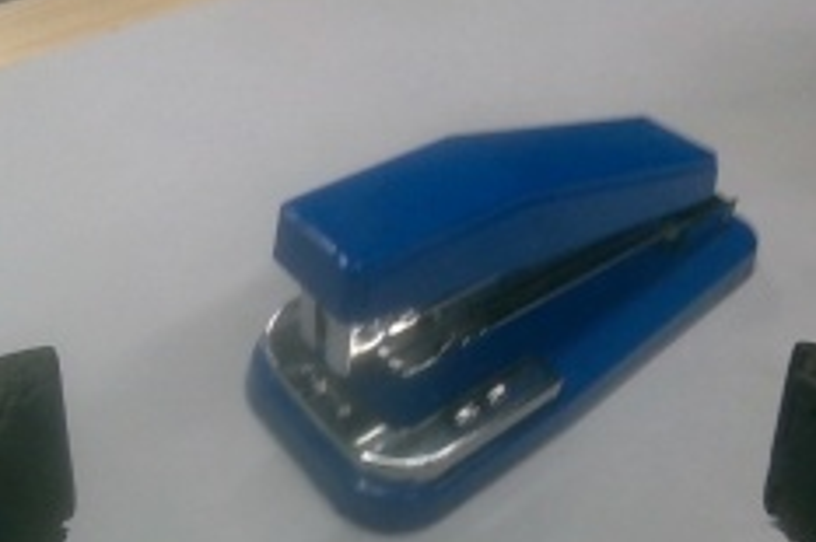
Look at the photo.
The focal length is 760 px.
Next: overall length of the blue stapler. 0.117m or so.
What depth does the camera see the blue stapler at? Looks like 0.146m.
